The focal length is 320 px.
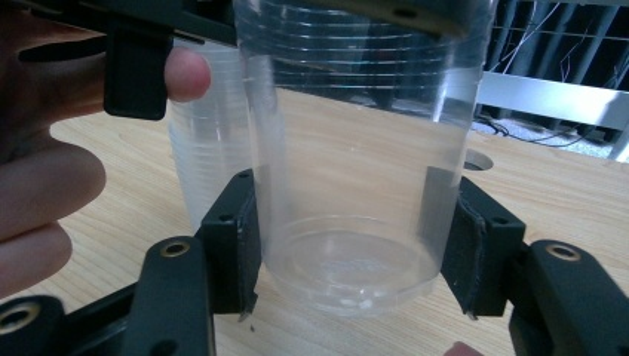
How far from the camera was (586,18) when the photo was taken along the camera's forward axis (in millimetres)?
1537

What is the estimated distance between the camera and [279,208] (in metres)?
0.077

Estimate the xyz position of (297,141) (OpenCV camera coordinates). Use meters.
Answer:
(-0.004, -0.008, 0.070)

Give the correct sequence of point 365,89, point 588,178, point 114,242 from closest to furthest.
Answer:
point 365,89 < point 114,242 < point 588,178

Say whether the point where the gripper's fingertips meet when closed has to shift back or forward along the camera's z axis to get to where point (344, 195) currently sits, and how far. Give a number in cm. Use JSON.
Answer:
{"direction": "back", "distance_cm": 4.0}

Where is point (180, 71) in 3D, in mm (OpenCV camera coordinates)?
(-45, -35, 107)

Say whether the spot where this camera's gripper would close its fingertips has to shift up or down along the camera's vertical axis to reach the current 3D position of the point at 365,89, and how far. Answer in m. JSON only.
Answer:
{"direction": "up", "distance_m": 0.024}

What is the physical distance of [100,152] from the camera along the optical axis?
1.138 feet

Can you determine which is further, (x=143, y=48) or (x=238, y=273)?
(x=143, y=48)

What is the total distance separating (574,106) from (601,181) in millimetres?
1371

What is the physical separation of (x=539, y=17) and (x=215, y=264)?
6.728 ft

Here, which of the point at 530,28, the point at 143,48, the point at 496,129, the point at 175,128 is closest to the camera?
the point at 143,48

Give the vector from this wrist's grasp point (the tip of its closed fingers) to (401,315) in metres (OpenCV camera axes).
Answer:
(0.044, 0.076, 0.082)

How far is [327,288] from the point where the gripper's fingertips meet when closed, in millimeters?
39

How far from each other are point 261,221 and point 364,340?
13.3cm

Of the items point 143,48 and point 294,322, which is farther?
point 294,322

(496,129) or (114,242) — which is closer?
(114,242)

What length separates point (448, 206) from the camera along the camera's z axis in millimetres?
79

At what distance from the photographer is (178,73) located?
0.353 ft

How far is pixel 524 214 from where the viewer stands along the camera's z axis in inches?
10.97

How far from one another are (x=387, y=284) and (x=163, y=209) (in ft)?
0.785

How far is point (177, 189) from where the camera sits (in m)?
0.295

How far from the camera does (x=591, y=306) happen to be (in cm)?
5.3

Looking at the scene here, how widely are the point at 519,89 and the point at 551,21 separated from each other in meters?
0.480

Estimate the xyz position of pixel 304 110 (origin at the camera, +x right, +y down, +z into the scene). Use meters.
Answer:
(-0.002, -0.014, 0.067)

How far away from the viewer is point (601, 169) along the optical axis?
0.347m

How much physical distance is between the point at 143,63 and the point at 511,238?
0.375 ft
